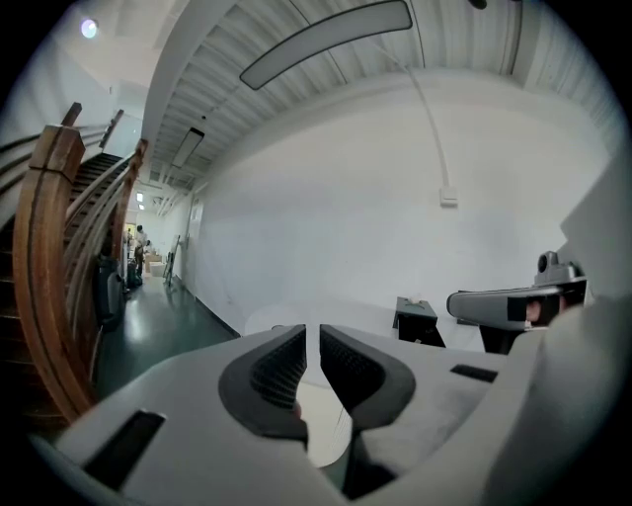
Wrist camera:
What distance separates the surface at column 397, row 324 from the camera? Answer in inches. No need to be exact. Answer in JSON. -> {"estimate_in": 19}
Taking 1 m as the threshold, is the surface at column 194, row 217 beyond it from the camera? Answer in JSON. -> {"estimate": true}
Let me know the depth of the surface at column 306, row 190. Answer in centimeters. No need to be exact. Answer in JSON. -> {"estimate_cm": 102}
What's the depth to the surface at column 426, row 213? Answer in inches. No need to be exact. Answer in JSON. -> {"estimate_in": 25}
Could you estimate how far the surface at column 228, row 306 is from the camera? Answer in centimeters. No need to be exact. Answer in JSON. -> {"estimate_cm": 146}
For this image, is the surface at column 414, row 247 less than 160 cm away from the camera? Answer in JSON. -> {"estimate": true}
